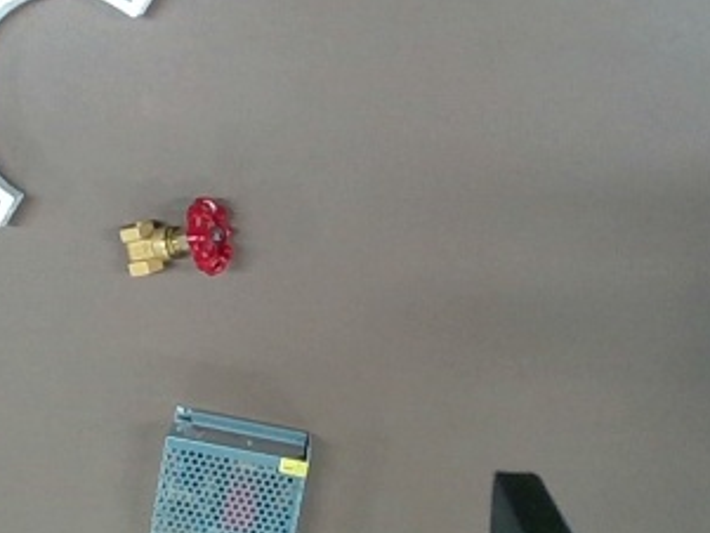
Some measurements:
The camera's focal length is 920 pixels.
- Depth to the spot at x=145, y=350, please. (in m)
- Approximately 0.652m.
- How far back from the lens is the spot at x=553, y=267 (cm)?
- Its depth is about 64.8cm.
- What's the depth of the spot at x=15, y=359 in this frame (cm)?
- Looks like 65.0cm.
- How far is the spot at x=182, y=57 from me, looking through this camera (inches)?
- It's roughly 23.9in from the lens.
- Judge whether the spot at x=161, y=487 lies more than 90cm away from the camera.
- No.
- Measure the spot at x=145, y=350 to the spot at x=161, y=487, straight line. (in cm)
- Estimated: 9.4cm.
